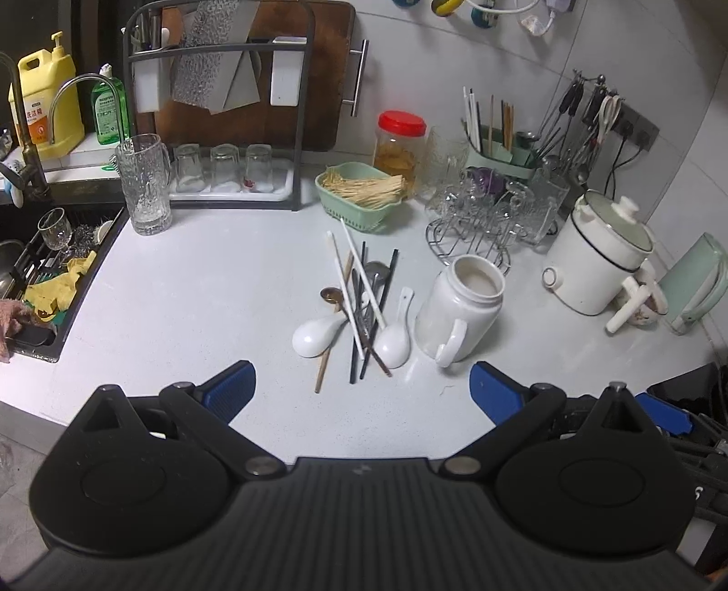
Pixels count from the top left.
Estimate how far from the lens pixel column 217, row 358 is. In mm, please. Format: JSON
=> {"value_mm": 379}
Which sits closer to the camera, pixel column 223, row 30 or pixel column 627, row 284, in this frame? Format: JSON
=> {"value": "pixel column 223, row 30"}
Is pixel column 191, row 213 at less than 700 millimeters from the camera? Format: JSON
=> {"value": true}
